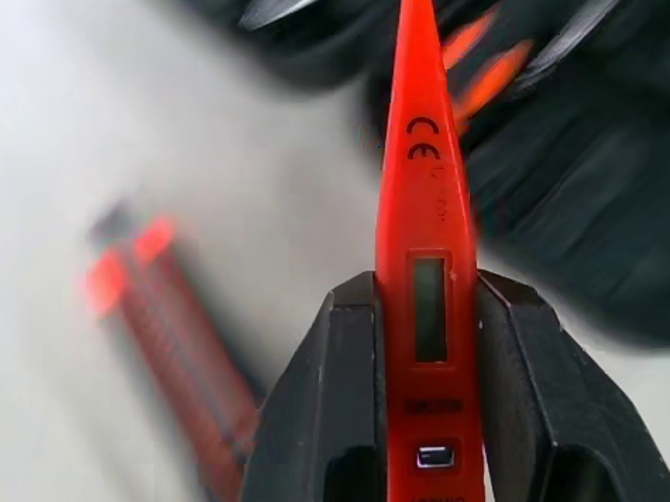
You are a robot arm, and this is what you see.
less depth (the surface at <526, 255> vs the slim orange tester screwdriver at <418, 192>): The slim orange tester screwdriver at <418, 192>.
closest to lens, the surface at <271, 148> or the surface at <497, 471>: The surface at <497, 471>.
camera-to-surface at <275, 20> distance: 19.2 centimeters.
